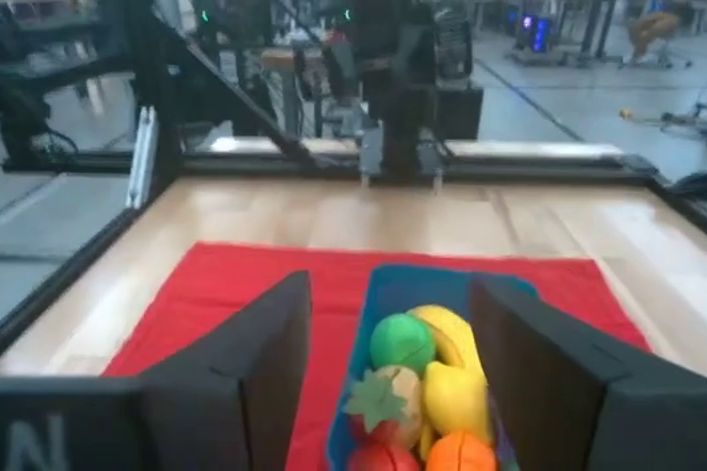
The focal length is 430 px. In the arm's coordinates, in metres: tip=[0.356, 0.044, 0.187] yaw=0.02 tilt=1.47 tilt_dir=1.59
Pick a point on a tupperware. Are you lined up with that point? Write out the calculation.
Tupperware: pixel (433, 292)
Spot straight below the gripper: below the image
Error right in the image ≈ 0.062 m
Error up in the image ≈ 0.204 m
Image right, in the arm's axes = (cos(yaw), sin(yaw)) = (cos(0.02), sin(0.02)) = (1.000, 0.020)
Image up, in the arm's axes = (-sin(yaw), cos(yaw)) = (-0.020, 1.000)
Move = error right × image right + error up × image up = 0.062 × (1.000, 0.020) + 0.204 × (-0.020, 1.000) = (0.058, 0.205) m
New position = tip + move = (0.356, 0.044) + (0.058, 0.205) = (0.414, 0.249) m
Length of the move = √(0.058² + 0.205²) = 0.213 m
Lined up (within 0.02 m)? 0.213 ≥ 0.02, so no
